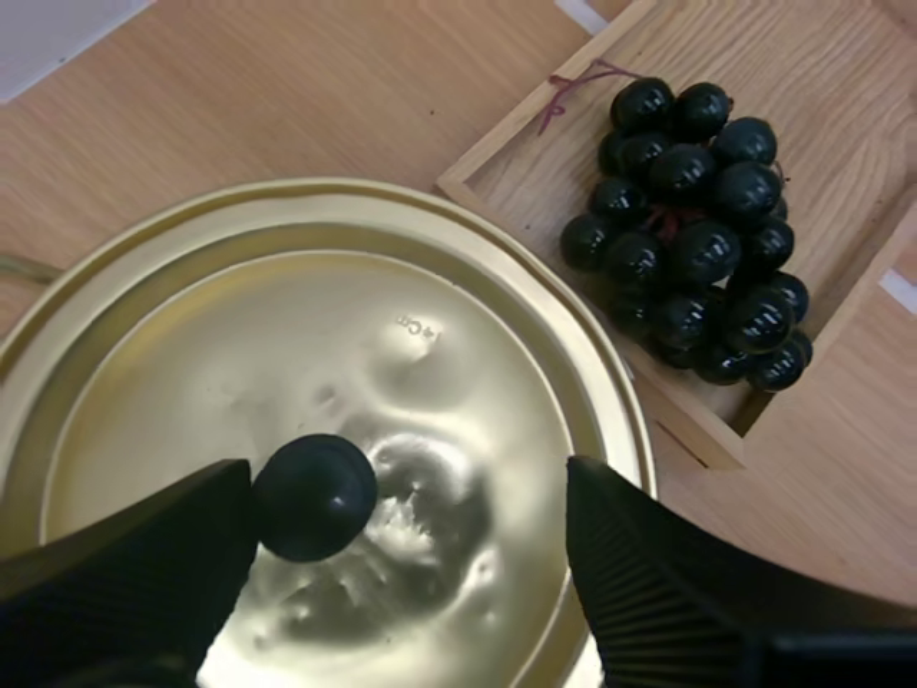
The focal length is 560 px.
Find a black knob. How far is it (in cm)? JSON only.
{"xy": [317, 495], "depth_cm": 12.3}
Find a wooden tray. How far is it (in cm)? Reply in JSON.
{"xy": [817, 86], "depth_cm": 27.2}
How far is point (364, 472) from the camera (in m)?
0.132
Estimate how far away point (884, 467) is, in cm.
24.4
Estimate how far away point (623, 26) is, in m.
0.243
